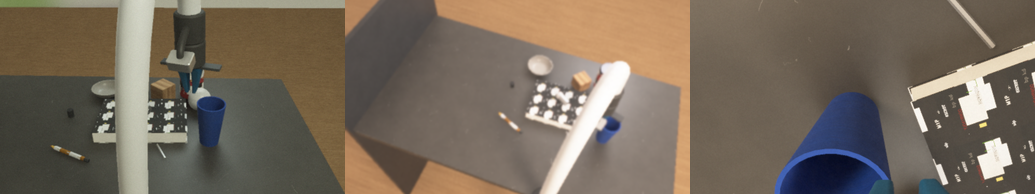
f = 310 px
In this image, the depth of the book at 1009,130 is roughly 24.3 centimeters.
Checking pixel 694,151 against the cup at 834,174, the farther from the camera turns out to be pixel 694,151.
The distance separating pixel 751,0 and the cup at 834,174 is roughly 15.1 centimeters.
The distance of the book at 1009,130 from pixel 710,117 is about 25.9 centimeters.
The distance between the camera and pixel 749,21 comes out to 25.8 centimeters.
In this image, the depth of pixel 751,0 is roughly 25.2 centimeters.
Of pixel 986,105 and pixel 710,117, the camera is farther from pixel 710,117.
